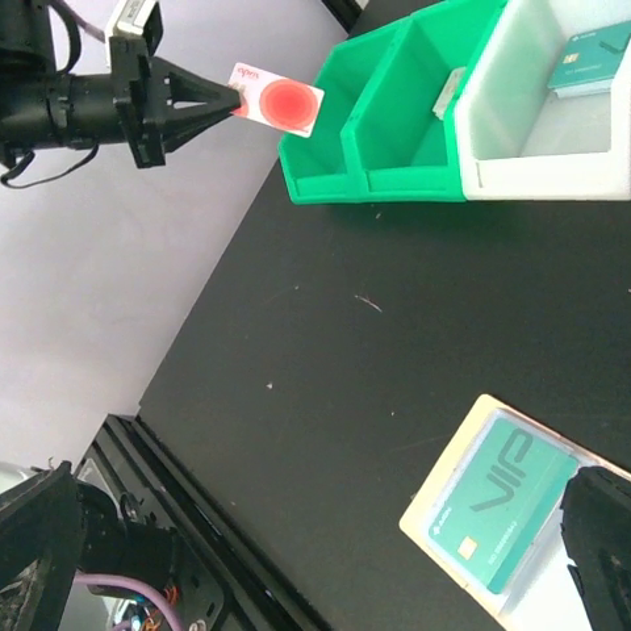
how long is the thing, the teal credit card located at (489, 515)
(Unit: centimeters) around 8.7 cm
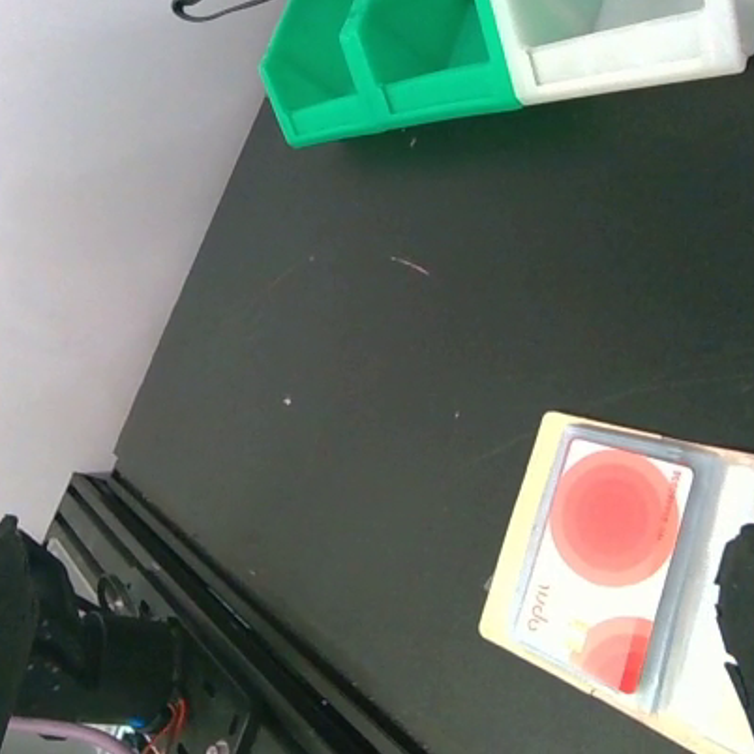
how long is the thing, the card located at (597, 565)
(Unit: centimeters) around 8.7 cm
